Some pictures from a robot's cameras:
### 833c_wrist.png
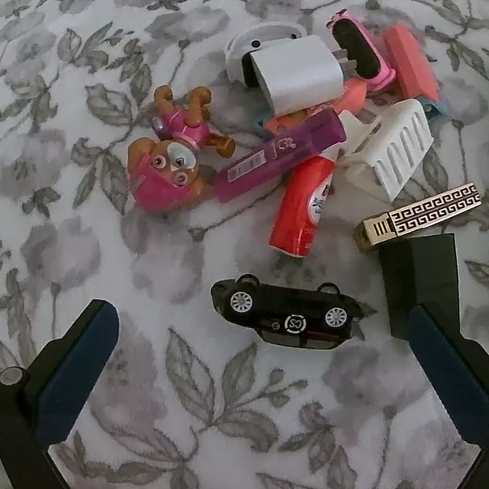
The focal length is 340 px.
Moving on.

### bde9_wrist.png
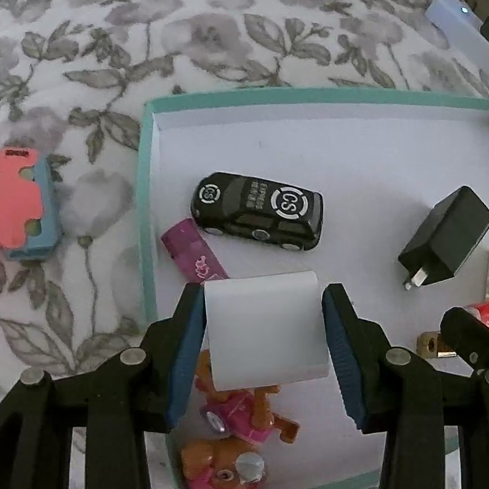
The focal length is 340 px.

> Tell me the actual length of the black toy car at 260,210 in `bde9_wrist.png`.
7.1 cm.
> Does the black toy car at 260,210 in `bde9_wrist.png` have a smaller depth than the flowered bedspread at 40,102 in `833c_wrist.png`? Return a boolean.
True
